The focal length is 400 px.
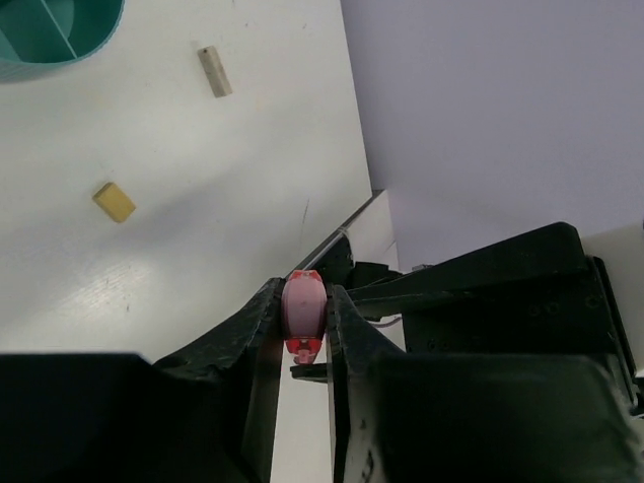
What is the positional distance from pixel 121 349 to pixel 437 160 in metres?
0.637

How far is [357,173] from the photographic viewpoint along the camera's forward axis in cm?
78.0

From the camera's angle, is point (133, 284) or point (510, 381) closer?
point (510, 381)

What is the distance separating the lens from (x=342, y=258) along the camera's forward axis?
0.726 m

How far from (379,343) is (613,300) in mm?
124

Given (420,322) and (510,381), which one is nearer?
(510,381)

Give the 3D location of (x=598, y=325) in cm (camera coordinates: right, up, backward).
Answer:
(10.6, -3.2, -15.1)

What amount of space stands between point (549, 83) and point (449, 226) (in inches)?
12.59

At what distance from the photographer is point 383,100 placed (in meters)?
0.778

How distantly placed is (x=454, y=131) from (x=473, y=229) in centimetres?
20.7

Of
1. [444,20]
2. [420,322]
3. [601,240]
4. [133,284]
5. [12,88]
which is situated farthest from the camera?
[444,20]

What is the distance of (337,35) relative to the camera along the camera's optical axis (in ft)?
2.239

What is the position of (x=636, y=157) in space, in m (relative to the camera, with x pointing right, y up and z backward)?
(0.492, 0.131, -0.618)

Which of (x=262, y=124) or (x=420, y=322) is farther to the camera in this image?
(x=262, y=124)

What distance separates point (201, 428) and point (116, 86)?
1.369 feet

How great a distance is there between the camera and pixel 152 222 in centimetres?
41.7

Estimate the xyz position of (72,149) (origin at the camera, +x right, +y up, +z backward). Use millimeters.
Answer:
(-218, 80, -346)

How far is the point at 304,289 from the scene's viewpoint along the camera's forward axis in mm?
127

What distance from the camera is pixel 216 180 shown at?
19.11 inches

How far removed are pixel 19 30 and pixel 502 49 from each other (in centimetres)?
64.1

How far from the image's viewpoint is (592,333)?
5.95 inches

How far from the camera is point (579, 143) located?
64.8 cm

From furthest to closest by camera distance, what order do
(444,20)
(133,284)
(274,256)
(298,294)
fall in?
1. (444,20)
2. (274,256)
3. (133,284)
4. (298,294)
